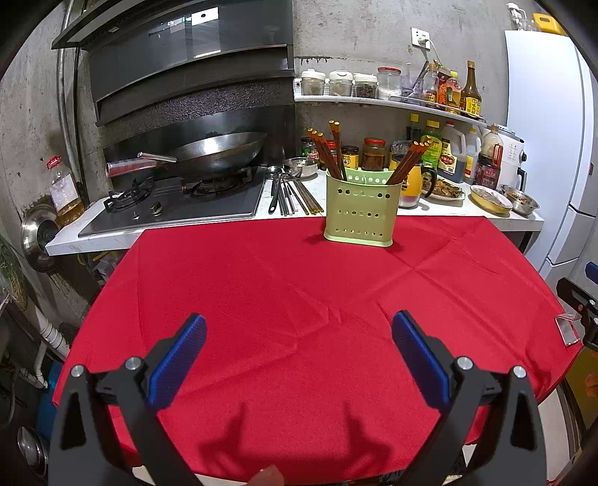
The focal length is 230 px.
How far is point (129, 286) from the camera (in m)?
0.36
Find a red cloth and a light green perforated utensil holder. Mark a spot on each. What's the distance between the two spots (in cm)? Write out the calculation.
Red cloth: pixel (299, 380), depth ~ 23.9 cm
Light green perforated utensil holder: pixel (362, 206), depth ~ 39.8 cm
Difference across the image ~ 25.7 cm
Depth difference = 39.8 - 23.9 = 15.9 cm
Distance = sqrt(difference across the image**2 + depth difference**2) = sqrt(25.7**2 + 15.9**2) = 30.2 cm
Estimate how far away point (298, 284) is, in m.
0.37
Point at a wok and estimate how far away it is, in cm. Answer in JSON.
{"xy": [212, 157], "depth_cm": 52.4}
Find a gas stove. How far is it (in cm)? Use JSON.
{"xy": [173, 201], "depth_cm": 65.3}
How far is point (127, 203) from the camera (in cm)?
66.9
